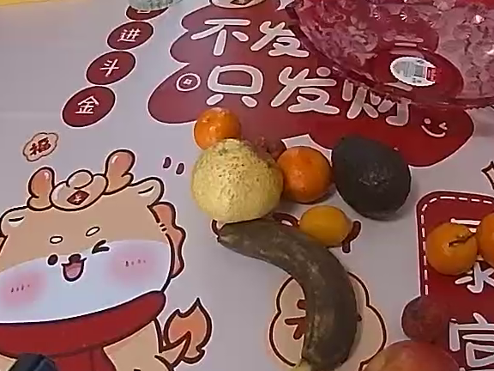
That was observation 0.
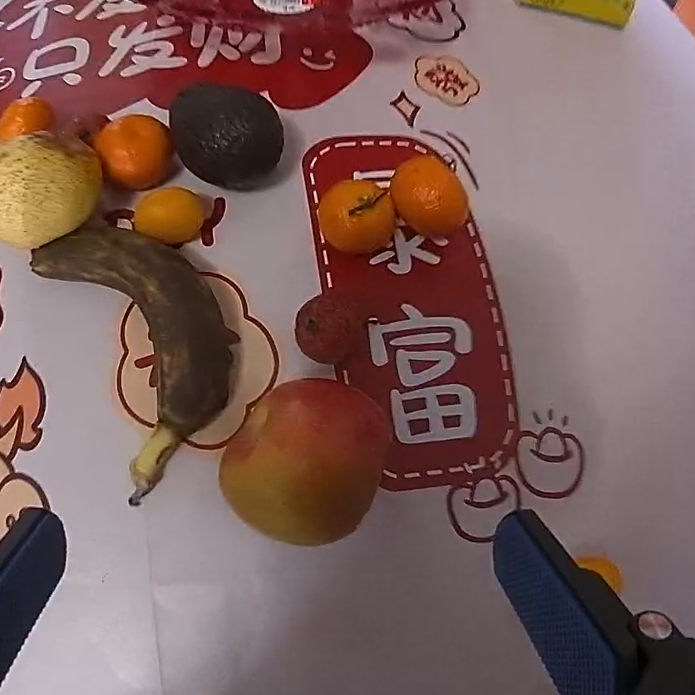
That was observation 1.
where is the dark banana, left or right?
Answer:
left
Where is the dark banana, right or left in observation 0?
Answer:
right
